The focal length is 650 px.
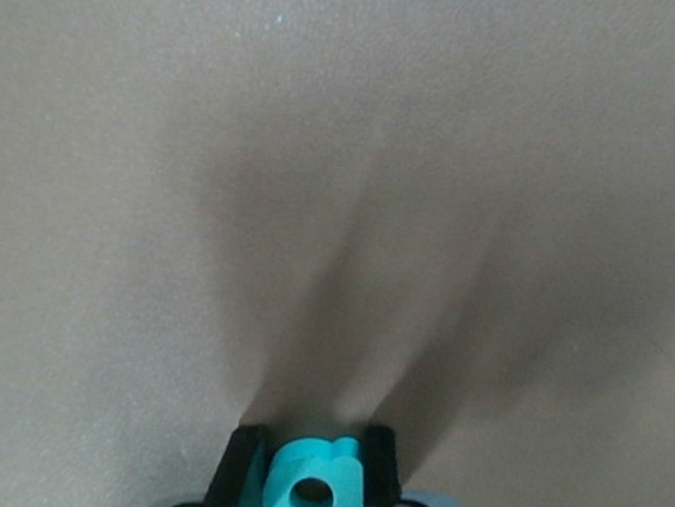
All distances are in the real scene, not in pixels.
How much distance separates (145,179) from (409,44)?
63 millimetres

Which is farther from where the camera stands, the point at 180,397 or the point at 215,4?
the point at 180,397

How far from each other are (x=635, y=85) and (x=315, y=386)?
3.78 inches

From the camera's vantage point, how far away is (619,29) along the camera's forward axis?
0.416 ft

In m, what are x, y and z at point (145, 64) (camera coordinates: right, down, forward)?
(-0.040, -0.040, 0.134)

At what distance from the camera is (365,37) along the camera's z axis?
0.130 meters

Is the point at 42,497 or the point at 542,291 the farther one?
the point at 42,497

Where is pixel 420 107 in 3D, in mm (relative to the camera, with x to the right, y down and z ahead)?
(17, -31, 133)

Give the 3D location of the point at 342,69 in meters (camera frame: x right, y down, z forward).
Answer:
(0.001, -0.038, 0.132)

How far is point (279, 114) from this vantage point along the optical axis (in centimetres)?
13.6

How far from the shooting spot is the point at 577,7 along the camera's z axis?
4.96 inches

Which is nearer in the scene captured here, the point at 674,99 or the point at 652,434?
the point at 674,99

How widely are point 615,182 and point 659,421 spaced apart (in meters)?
0.058

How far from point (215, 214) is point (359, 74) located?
4.3cm

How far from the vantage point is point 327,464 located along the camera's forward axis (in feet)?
0.486

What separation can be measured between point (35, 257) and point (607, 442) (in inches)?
5.48

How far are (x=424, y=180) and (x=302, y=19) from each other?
0.042m

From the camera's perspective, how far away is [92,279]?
5.83 inches

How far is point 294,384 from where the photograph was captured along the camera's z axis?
15.3 cm

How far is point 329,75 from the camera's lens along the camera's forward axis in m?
0.133

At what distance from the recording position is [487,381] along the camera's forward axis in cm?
15.0
